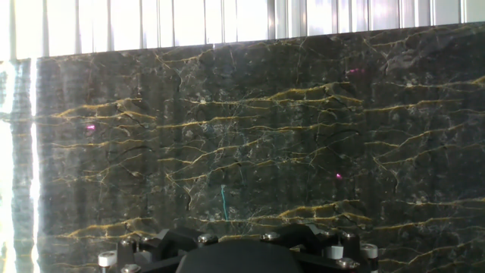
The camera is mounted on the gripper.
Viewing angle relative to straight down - 0°
